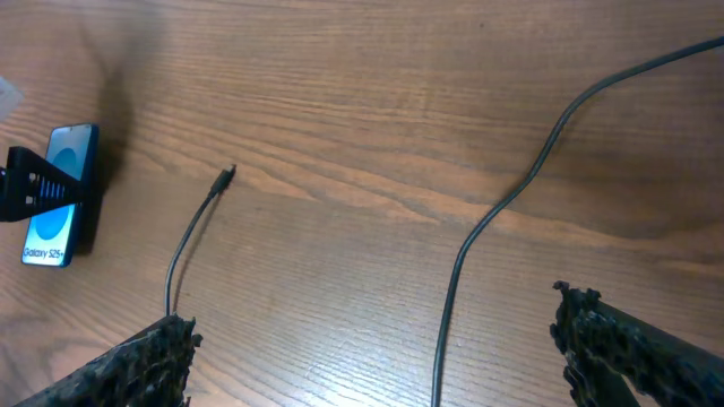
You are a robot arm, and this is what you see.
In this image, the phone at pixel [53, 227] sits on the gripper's left.
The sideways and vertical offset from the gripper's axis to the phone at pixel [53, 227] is 31.4 centimetres to the left and 10.7 centimetres down.
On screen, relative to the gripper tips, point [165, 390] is lower.
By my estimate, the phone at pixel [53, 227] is 37.2 centimetres from the camera.
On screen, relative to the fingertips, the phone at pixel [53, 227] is higher.
